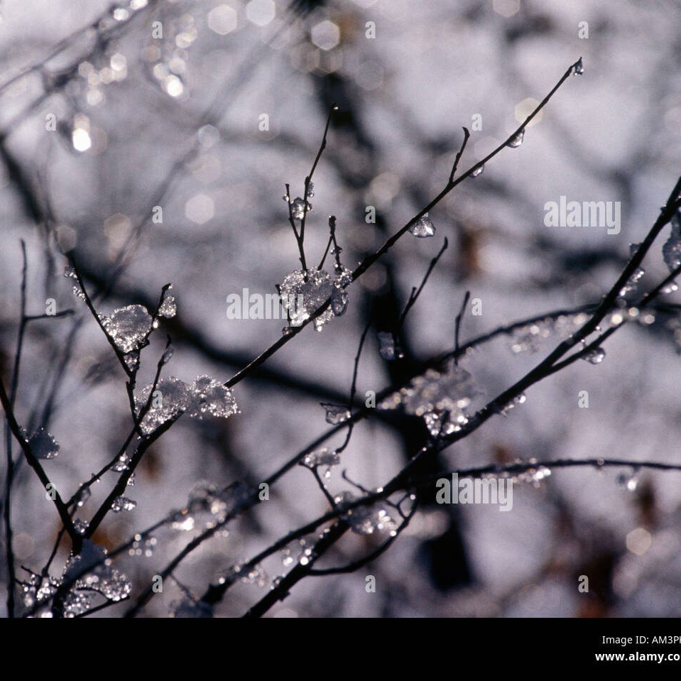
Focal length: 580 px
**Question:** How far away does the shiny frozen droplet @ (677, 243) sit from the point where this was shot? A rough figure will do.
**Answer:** 0.15 m

